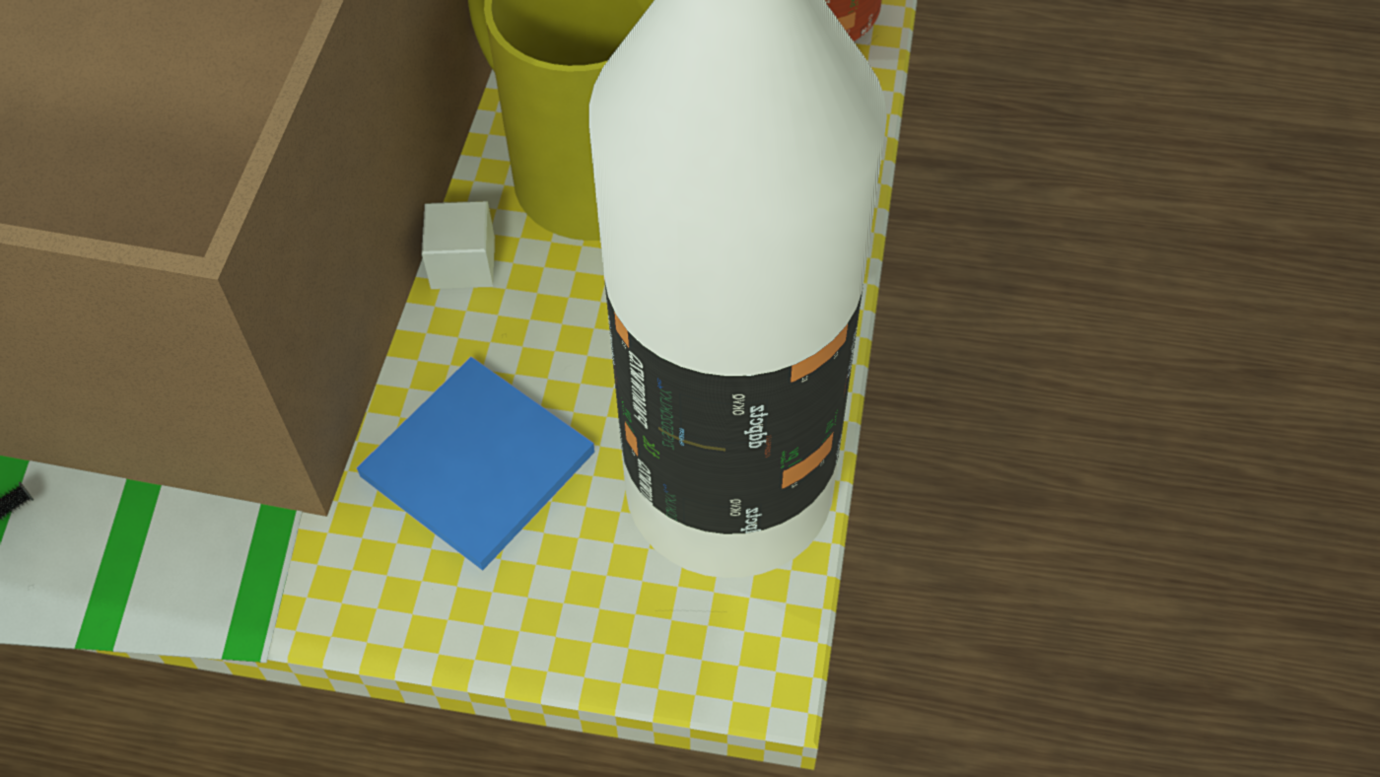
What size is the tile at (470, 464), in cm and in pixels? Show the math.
True size ≈ 7.2 cm
Edge pixels: (418, 520), (532, 400)
Size in the image = √((532 − 418)² + (520 − 400)²) = 166 px
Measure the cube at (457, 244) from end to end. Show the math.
True size ≈ 3.8 cm
Edge pixels: (456, 202), (459, 287)
Size in the image = √((459 − 456)² + (287 − 202)²) = 85 px
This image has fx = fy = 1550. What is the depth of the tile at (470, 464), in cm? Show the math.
Depth = focal length × true size ÷ size in the image = 1550 × 7.2 ÷ 166 = 67.2 cm
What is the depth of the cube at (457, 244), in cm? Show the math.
Depth = focal length × true size ÷ size in the image = 1550 × 3.8 ÷ 85 = 69.3 cm
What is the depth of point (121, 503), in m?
0.654
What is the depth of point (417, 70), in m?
0.668
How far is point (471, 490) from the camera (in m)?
0.647
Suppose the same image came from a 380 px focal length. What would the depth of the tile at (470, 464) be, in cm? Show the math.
Depth = focal length × true size ÷ size in the image = 380 × 7.2 ÷ 166 = 16.5 cm
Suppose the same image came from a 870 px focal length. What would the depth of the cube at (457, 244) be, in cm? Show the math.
Depth = focal length × true size ÷ size in the image = 870 × 3.8 ÷ 85 = 38.9 cm
